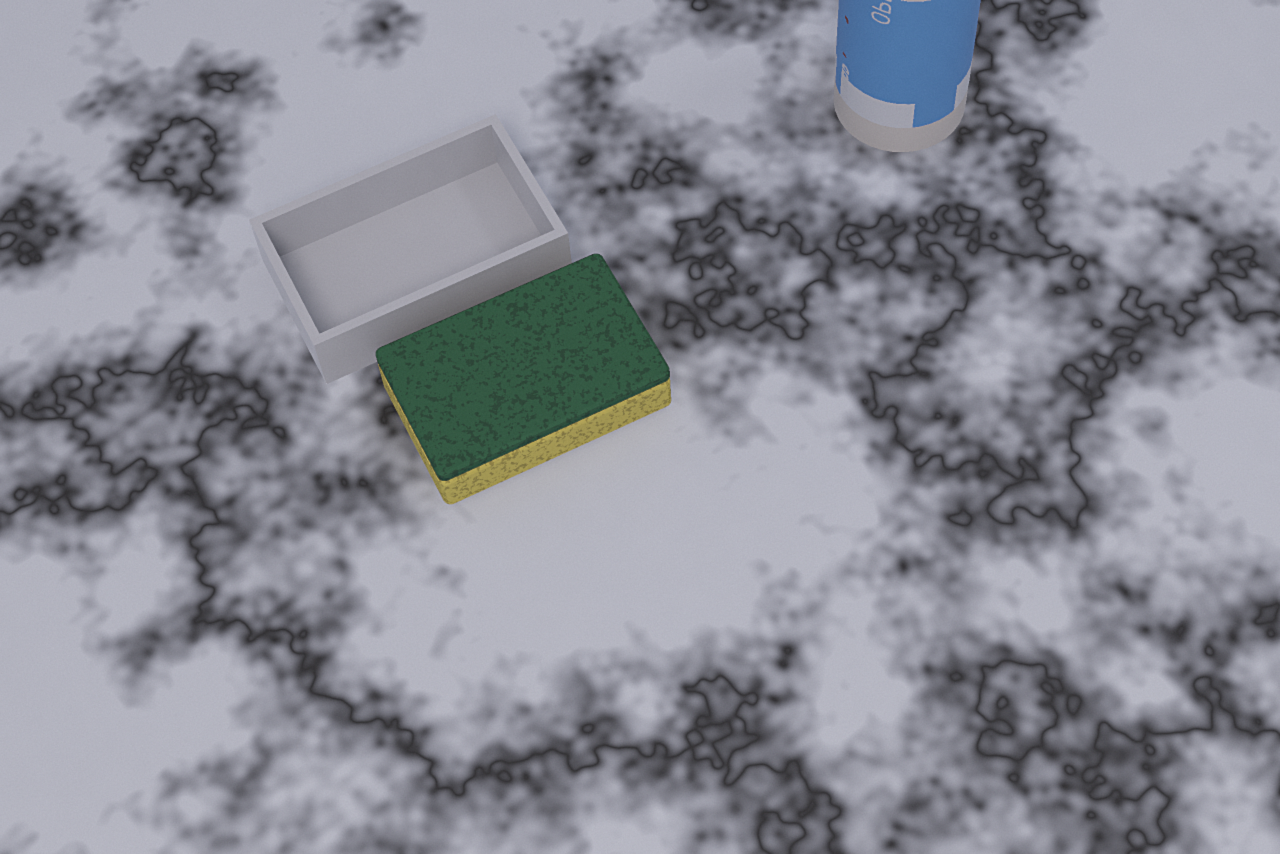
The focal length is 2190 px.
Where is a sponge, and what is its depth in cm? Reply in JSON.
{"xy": [524, 377], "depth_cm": 75.9}
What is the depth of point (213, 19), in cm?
87.6
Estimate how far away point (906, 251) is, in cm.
80.7
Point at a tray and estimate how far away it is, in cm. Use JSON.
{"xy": [409, 244], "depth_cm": 81.4}
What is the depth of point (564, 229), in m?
0.786
